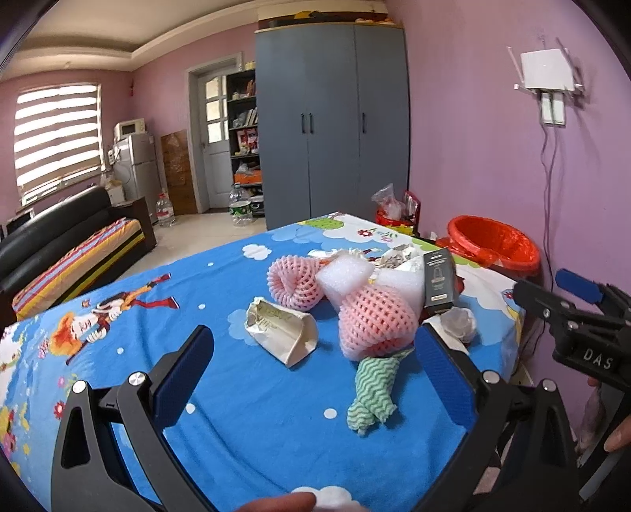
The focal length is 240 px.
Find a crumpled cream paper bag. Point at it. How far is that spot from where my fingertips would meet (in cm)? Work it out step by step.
Where the fingertips would meet: at (313, 322), depth ≈ 13.1 cm
Crumpled cream paper bag: at (282, 331), depth ≈ 28.5 cm
Forward = object depth - fingertip depth = 28.5 - 13.1 = 15.4 cm
Right of the fingertips ≈ -3.9 cm
Down from the fingertips ≈ 5.3 cm
Total distance = √(forward² + right² + down²) = √(15.4² + (-3.9)² + 5.3²) = 16.7 cm
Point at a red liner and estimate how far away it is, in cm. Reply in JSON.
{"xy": [495, 244], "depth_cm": 57.1}
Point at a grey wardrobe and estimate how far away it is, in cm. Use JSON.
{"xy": [331, 118], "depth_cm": 163.4}
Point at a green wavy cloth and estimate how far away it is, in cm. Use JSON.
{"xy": [372, 394], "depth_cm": 19.4}
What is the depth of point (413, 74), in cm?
129.0
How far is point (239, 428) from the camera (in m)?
0.188
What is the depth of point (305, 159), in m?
1.807
